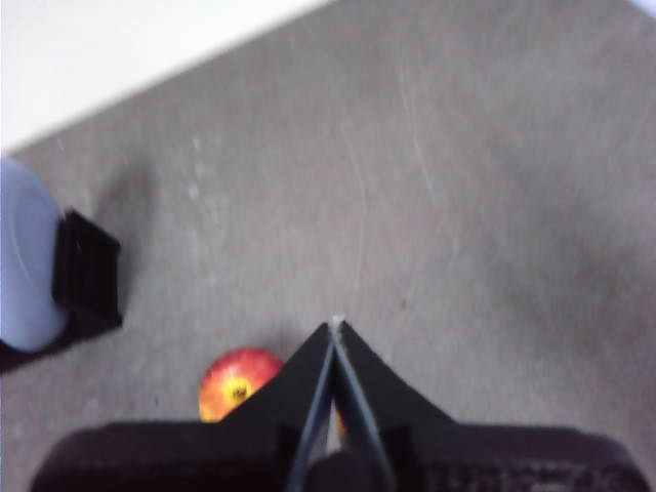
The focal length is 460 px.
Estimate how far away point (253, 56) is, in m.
0.689
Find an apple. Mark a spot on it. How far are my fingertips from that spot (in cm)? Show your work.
Where the fingertips would meet: pixel (335, 333), depth ≈ 13.4 cm
Apple: pixel (247, 368), depth ≈ 36.4 cm
Ahead = object depth - fingertip depth = 36.4 - 13.4 = 23.0 cm
Right of the fingertips ≈ -7.0 cm
Down from the fingertips ≈ 7.2 cm
Total distance = √(ahead² + right² + down²) = √(23.0² + (-7.0)² + 7.2²) = 25.1 cm
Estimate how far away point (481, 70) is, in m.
0.537
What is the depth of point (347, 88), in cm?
58.9
